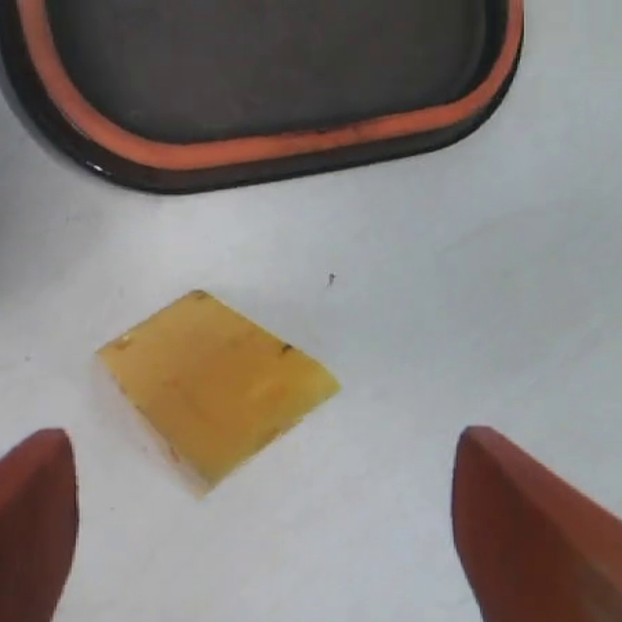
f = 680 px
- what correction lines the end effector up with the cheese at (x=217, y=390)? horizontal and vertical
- left: 0.4in, then up: 0.2in
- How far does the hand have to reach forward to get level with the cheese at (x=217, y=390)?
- about 1.0in
